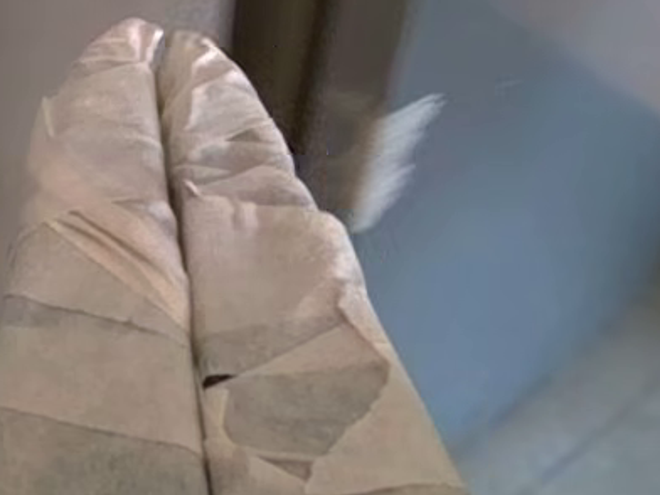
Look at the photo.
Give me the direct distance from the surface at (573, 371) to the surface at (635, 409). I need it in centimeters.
They're about 7.2 cm apart.
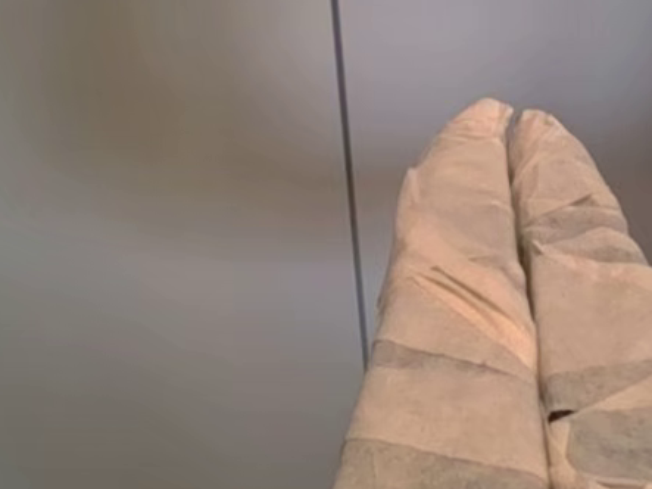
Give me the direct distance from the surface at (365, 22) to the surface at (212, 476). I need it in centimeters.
They're about 52.1 cm apart.
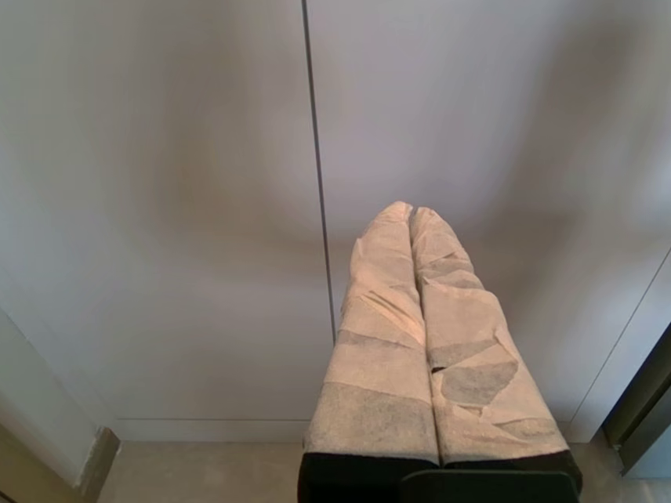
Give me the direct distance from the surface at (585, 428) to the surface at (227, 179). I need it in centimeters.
They're about 89.8 cm apart.
